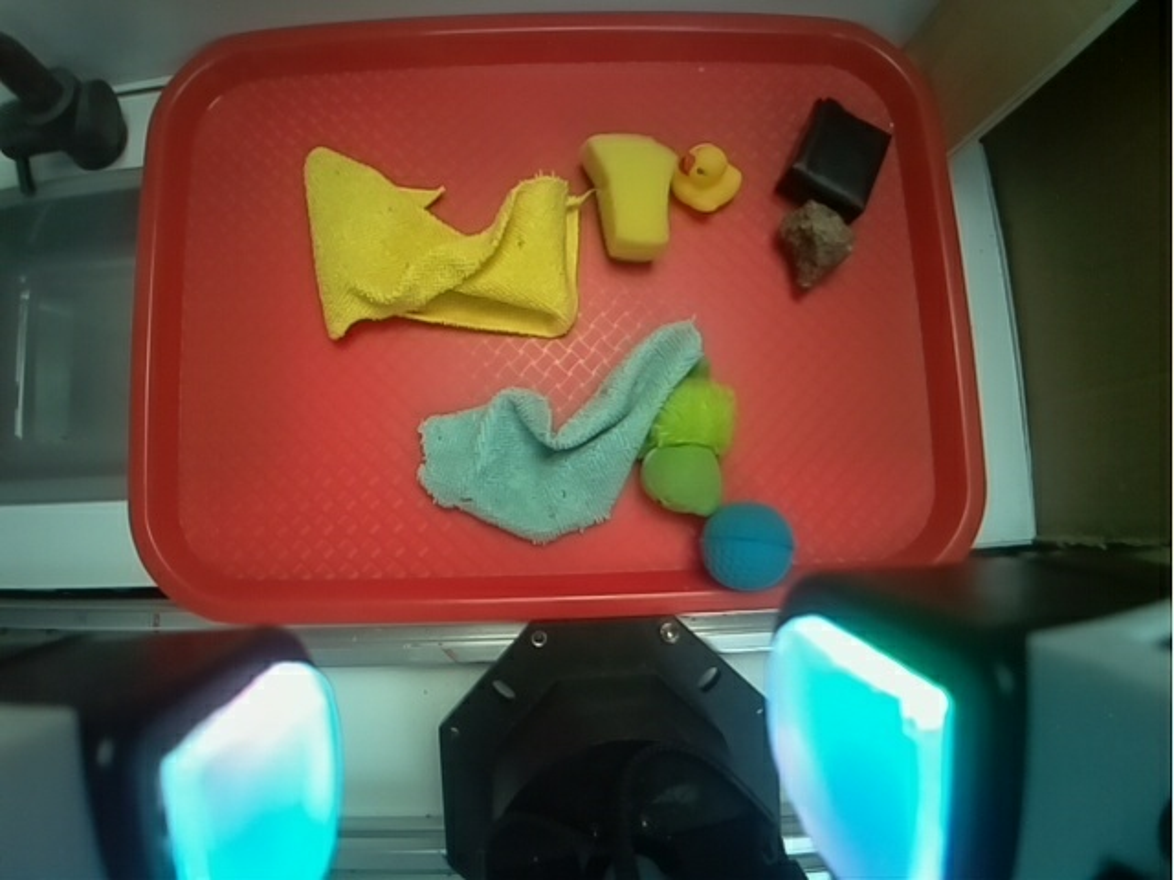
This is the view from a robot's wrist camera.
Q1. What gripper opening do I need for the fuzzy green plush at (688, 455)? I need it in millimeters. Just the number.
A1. 36

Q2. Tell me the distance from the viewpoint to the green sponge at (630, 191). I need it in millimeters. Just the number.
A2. 271

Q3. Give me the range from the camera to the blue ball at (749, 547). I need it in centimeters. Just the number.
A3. 26.0

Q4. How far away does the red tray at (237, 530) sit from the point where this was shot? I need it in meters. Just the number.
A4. 0.280

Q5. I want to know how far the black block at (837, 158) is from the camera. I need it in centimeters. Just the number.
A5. 28.1

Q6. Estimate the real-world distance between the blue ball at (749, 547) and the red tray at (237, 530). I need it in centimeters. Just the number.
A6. 23.4

